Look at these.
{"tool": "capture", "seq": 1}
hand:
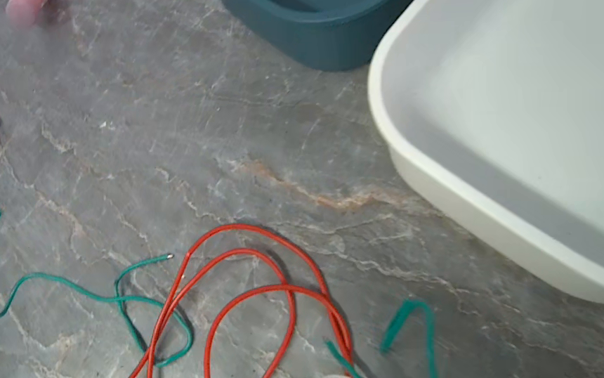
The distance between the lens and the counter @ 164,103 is 0.336 metres.
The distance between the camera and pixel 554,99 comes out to 0.295 metres.
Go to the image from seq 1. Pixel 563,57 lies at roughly 0.303 metres from the camera.
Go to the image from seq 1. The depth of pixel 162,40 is 0.358 metres.
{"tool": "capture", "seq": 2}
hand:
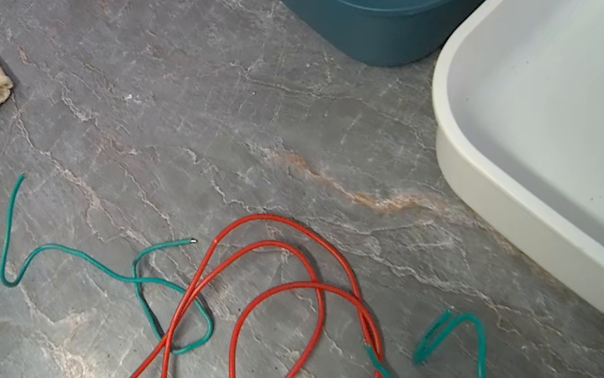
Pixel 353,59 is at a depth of 0.321 metres.
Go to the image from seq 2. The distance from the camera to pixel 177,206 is 0.293 metres.
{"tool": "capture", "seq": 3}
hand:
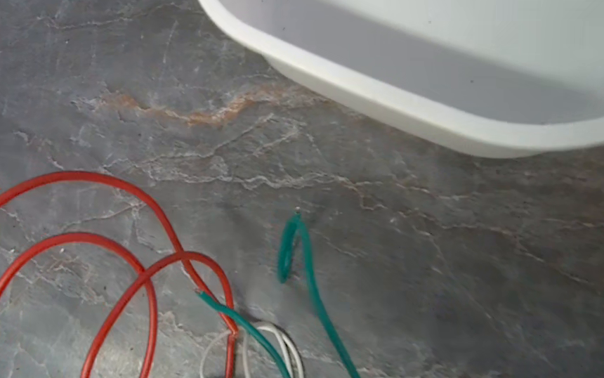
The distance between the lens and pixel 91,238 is 0.225 metres.
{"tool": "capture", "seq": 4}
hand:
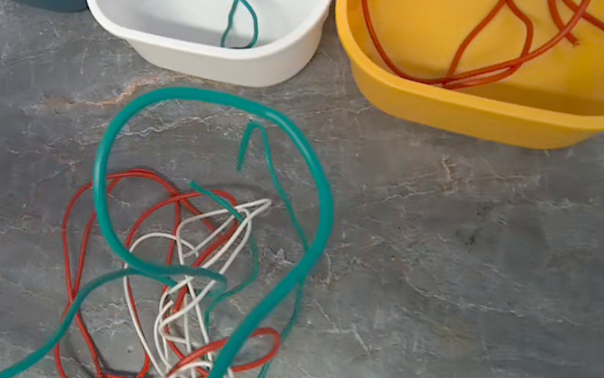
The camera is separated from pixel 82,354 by 0.294 metres.
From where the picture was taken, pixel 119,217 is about 0.315 metres away.
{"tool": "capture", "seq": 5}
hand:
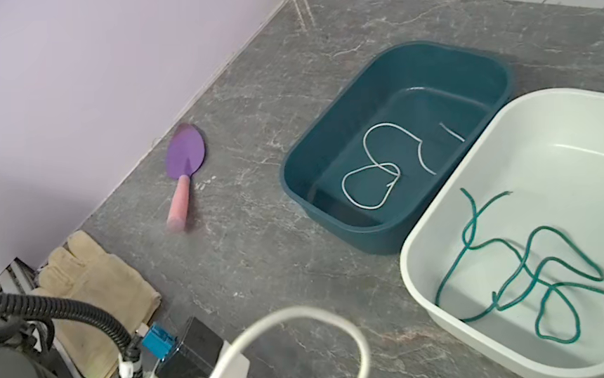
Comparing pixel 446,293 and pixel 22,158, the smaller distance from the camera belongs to pixel 446,293.
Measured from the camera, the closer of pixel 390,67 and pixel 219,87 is pixel 390,67.
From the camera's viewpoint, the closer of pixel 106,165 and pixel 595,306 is pixel 595,306.
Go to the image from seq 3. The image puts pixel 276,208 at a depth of 0.213 metres.
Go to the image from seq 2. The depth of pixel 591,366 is 0.252 metres.
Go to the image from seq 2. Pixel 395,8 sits 0.250 metres from the camera.
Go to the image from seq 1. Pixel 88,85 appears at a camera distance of 0.354 metres.
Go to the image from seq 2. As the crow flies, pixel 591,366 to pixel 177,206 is 0.218 metres.
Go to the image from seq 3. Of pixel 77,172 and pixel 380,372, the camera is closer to pixel 380,372.
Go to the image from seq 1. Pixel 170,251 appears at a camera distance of 0.294 metres.
